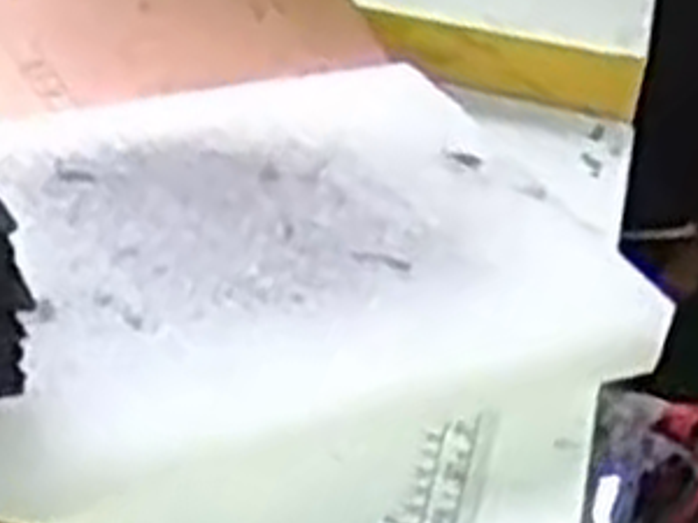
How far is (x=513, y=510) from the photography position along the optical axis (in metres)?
0.61

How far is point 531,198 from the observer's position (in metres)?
0.72

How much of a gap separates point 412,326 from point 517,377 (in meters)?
0.04

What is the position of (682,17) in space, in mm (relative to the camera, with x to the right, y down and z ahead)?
(242, -178, 1314)

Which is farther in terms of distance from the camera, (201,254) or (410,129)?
(410,129)

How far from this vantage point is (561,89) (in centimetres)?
83.4

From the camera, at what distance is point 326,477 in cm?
59.7

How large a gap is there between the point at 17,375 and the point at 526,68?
1.138ft

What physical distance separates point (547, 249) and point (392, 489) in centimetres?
13.7

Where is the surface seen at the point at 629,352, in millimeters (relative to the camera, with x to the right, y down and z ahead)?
(103, 33, 669)

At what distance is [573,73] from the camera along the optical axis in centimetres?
83.0

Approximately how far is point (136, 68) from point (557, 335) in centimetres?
25.3

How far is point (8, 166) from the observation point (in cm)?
67.8

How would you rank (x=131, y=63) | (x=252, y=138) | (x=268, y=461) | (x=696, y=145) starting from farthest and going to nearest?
1. (x=696, y=145)
2. (x=131, y=63)
3. (x=252, y=138)
4. (x=268, y=461)

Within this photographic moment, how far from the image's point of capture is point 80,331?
0.60m

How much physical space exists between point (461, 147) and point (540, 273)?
0.269ft

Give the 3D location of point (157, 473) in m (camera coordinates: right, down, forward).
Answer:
(-0.062, 0.069, 0.580)

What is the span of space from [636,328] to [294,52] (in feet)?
0.76

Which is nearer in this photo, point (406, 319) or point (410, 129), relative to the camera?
point (406, 319)

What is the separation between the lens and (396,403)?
2.063ft

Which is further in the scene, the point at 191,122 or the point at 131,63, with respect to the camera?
the point at 131,63

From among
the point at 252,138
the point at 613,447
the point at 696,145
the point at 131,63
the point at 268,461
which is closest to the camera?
the point at 268,461

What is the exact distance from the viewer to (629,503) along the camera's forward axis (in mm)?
951
